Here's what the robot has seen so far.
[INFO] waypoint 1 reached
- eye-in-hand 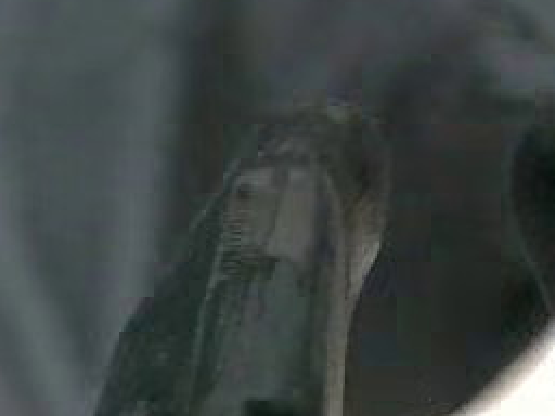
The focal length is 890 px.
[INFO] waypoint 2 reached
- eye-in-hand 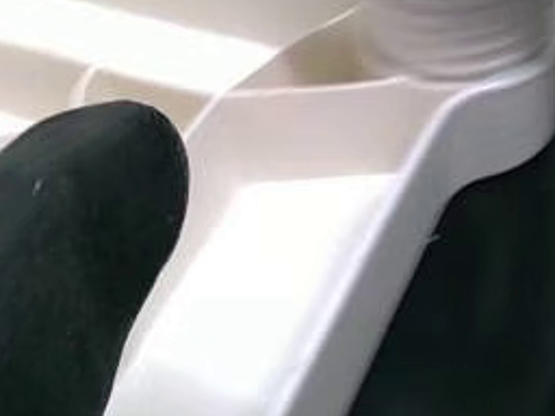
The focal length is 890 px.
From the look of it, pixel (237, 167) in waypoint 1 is 8 cm from the camera.
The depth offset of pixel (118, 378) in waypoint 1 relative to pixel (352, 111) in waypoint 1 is -3 cm.
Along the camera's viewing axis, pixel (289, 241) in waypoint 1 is 7 cm out.
